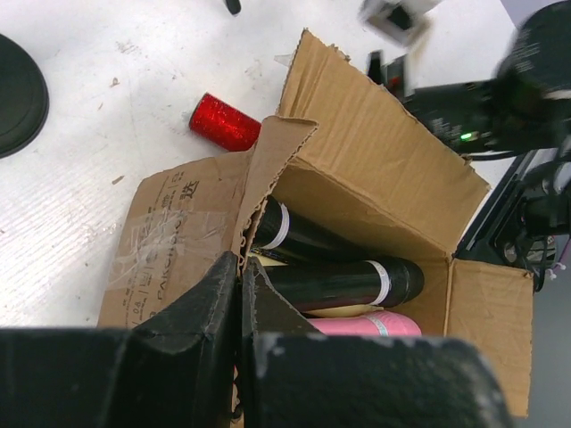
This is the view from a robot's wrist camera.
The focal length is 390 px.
Say whether pixel x=378, y=390 sits closer to the lens than pixel x=31, y=175 does. Return JSON. -> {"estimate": true}
How far does pixel x=336, y=37 sit from pixel x=467, y=28? Measure in inches. Return JSON. -> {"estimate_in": 11.0}
What's the distance to pixel x=336, y=37 from the camera position? Measure in inches. Return JSON. -> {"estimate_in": 19.6}
